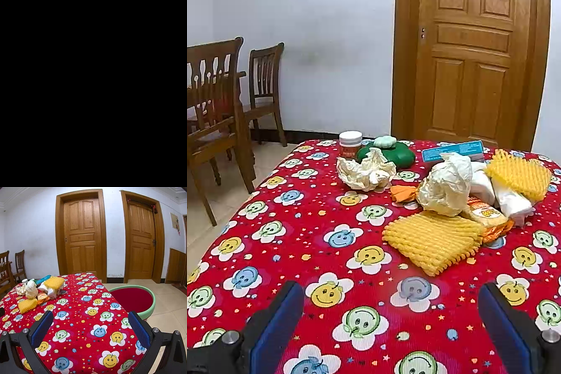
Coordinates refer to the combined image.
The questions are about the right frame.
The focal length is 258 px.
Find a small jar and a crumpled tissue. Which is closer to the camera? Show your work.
Small jar: at (350, 144), depth ~ 42.1 cm
Crumpled tissue: at (366, 171), depth ~ 32.5 cm
Depths: 32.5 < 42.1
Answer: crumpled tissue
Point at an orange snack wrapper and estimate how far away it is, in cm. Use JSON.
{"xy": [487, 217], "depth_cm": 25.9}
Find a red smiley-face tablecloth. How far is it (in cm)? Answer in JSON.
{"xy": [395, 357], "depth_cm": 15.9}
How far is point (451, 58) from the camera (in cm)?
152.1
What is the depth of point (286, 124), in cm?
201.8
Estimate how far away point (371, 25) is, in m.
1.368
